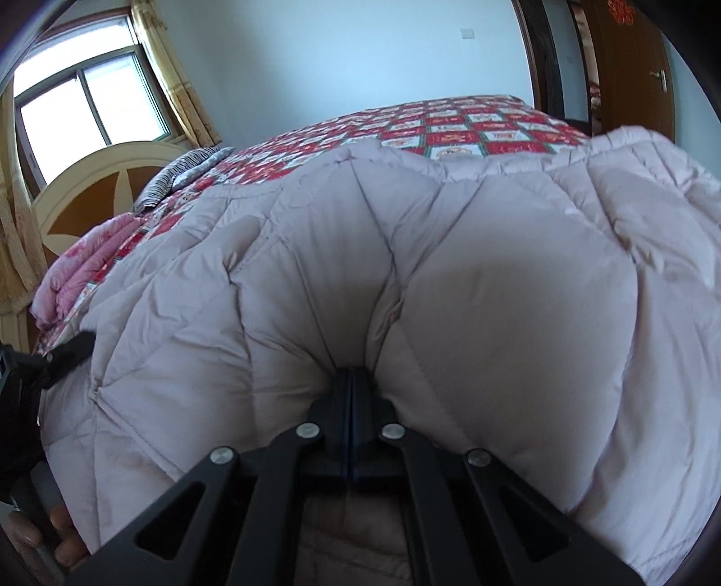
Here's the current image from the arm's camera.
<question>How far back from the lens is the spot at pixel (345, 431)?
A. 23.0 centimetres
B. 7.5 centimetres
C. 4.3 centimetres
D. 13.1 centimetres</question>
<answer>B. 7.5 centimetres</answer>
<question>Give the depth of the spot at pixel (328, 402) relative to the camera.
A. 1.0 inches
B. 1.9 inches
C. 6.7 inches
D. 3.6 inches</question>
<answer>D. 3.6 inches</answer>
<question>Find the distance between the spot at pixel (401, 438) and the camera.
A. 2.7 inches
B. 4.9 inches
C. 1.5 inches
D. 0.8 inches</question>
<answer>A. 2.7 inches</answer>
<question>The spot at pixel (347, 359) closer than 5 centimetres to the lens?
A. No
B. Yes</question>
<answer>A. No</answer>
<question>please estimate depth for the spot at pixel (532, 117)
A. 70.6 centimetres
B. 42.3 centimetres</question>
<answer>B. 42.3 centimetres</answer>
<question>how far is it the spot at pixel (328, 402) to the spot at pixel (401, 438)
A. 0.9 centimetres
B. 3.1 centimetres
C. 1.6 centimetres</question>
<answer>B. 3.1 centimetres</answer>
